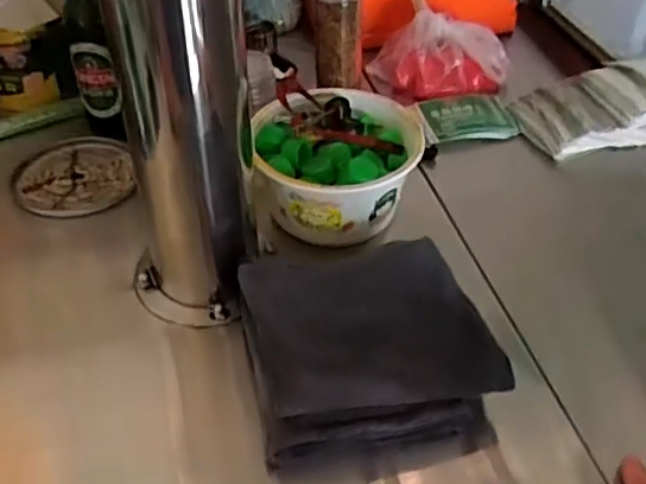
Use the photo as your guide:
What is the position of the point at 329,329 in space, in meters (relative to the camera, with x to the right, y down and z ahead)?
(0.005, 0.068, 0.557)

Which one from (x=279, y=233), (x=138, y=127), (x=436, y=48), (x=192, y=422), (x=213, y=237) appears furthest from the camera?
(x=436, y=48)

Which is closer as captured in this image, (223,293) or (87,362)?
(223,293)

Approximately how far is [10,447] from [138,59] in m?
1.003

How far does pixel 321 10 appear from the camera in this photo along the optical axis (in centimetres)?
85.2

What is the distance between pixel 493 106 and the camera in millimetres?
909

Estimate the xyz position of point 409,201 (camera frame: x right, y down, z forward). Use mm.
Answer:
(120, -57, 1007)

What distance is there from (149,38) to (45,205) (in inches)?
12.93

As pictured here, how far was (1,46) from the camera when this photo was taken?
2.838 feet

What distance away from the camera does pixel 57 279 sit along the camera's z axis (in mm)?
1271

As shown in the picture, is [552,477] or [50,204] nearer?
[50,204]

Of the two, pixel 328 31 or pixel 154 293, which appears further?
pixel 328 31

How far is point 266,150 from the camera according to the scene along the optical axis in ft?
2.331

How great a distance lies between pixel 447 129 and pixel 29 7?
558mm

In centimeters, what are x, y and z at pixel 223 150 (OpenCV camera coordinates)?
(-8.1, -7.5, 58.4)

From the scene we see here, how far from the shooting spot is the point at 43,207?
765 millimetres

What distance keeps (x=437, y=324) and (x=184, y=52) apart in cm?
28.1

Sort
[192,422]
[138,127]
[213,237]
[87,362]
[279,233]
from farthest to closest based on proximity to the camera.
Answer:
[87,362]
[192,422]
[279,233]
[213,237]
[138,127]

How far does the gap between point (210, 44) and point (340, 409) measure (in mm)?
283

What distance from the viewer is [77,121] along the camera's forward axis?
2.897 feet

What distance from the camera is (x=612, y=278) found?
3.430 ft

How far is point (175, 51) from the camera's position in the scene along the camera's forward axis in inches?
20.22

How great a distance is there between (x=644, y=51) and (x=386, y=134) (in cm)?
40.2
